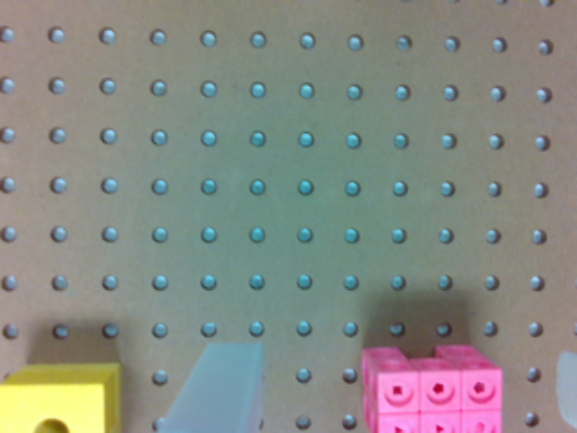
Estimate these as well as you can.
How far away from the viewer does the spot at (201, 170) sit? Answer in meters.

0.288 m

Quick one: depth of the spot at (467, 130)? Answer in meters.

0.295 m

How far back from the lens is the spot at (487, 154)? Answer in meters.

0.296 m

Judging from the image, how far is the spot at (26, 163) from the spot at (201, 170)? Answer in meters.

0.088 m

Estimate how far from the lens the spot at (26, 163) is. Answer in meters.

0.284 m

